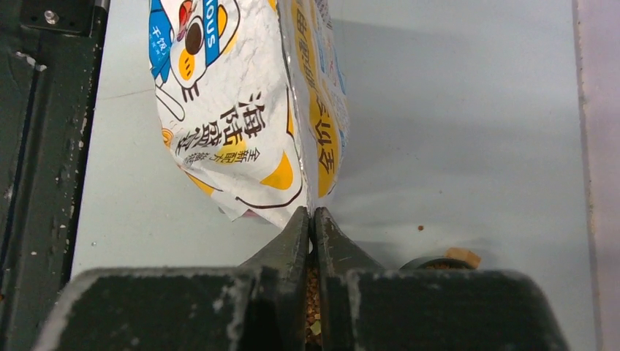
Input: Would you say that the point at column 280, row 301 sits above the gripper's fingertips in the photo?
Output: No.
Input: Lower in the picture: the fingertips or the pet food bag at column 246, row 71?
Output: The fingertips are lower in the picture.
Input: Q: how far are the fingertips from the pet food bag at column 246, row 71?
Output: Close to 9.9 cm.
